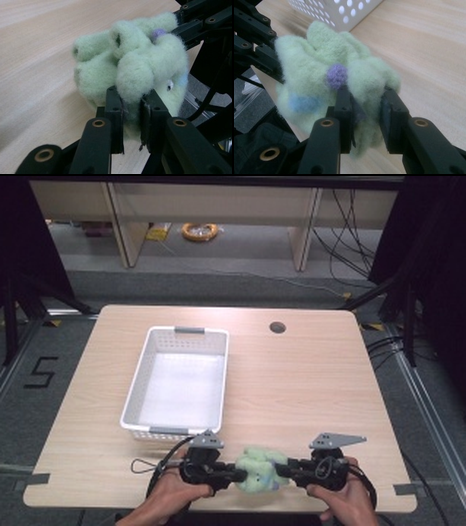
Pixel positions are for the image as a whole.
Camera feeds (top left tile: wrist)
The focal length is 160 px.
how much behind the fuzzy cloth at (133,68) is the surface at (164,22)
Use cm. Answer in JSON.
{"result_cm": 4.7}
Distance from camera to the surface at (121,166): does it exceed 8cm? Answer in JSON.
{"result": true}
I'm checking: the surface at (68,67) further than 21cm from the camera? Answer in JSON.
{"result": false}
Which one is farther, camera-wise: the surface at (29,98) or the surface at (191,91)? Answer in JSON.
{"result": "surface at (191,91)"}
